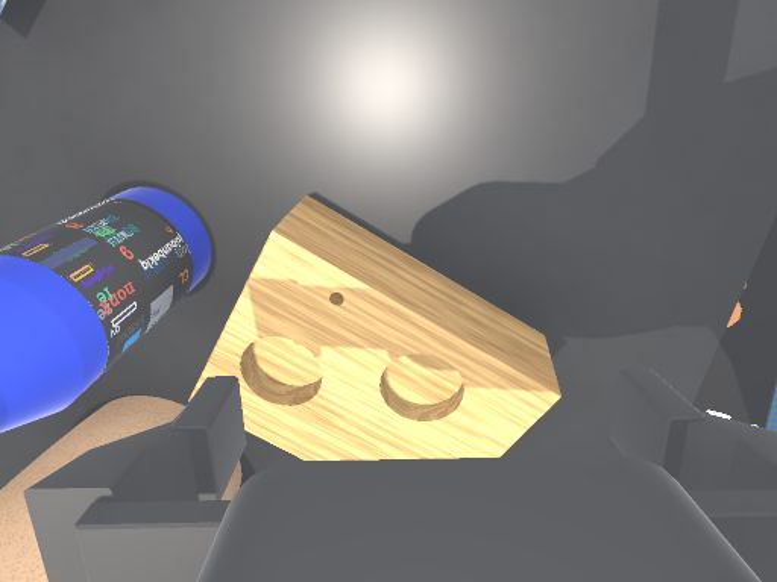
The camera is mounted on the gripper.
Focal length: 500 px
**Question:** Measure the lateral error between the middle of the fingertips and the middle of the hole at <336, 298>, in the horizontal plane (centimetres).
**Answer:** 3.3

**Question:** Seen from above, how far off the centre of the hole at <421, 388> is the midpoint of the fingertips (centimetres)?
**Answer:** 2.0

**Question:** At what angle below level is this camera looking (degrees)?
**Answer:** 62

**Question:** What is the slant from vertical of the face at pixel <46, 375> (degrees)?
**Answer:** 22

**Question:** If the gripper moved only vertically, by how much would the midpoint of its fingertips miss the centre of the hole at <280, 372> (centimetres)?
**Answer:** 5.4

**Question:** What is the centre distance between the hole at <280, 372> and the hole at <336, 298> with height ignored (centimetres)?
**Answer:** 3.6

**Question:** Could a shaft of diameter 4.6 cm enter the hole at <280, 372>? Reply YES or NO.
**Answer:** NO

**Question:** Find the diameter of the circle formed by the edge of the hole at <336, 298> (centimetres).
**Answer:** 0.5

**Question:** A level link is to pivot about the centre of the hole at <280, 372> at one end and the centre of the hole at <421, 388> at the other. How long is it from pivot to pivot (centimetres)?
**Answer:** 4.8

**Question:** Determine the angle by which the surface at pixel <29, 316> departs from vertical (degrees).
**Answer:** 22

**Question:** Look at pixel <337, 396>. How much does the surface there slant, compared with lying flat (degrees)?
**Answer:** 0

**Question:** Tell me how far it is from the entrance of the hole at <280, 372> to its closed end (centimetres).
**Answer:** 1.2

